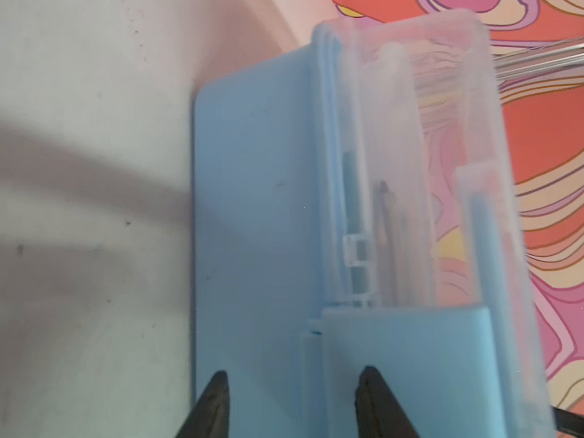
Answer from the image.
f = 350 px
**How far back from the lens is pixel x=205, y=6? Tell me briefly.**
Pixel x=205, y=6 sits 0.181 m from the camera.

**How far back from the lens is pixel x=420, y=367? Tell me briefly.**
Pixel x=420, y=367 sits 0.097 m from the camera.

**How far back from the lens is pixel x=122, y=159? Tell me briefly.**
Pixel x=122, y=159 sits 0.126 m from the camera.

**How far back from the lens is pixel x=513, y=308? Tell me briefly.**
Pixel x=513, y=308 sits 0.115 m from the camera.

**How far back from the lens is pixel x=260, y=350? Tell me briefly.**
Pixel x=260, y=350 sits 0.140 m from the camera.

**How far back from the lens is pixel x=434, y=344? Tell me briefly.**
Pixel x=434, y=344 sits 0.096 m from the camera.

